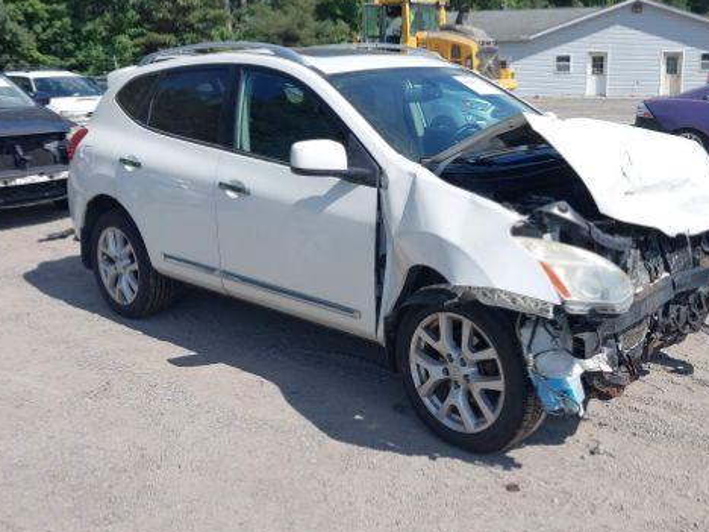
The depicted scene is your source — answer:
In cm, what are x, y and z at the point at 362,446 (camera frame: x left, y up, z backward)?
(-4, -87, -424)

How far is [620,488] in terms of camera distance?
3747 millimetres

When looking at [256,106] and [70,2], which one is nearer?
[256,106]

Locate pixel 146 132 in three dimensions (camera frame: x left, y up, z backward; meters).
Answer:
(1.40, 0.90, -5.89)

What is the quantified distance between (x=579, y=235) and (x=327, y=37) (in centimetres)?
3921

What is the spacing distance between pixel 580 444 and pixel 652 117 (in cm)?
921

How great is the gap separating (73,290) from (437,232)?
413 cm

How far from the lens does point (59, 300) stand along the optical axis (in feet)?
22.5

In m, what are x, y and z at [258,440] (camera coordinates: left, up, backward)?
(0.47, -0.86, -4.36)

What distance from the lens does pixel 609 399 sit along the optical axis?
415cm

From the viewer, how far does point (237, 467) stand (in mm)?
4103

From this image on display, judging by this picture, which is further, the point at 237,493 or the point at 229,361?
the point at 229,361

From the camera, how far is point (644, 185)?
161 inches

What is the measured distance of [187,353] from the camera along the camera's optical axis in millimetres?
5555

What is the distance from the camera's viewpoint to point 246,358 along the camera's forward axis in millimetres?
5421

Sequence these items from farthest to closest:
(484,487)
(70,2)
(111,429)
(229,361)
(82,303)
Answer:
(70,2) → (82,303) → (229,361) → (111,429) → (484,487)

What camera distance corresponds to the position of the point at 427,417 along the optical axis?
13.9ft

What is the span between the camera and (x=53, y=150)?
9.78 m

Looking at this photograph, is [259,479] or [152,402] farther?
[152,402]

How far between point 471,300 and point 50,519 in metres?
2.02

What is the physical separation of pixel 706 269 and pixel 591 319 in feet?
3.52

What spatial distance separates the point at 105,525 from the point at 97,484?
0.37 metres

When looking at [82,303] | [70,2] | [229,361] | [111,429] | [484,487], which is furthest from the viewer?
[70,2]
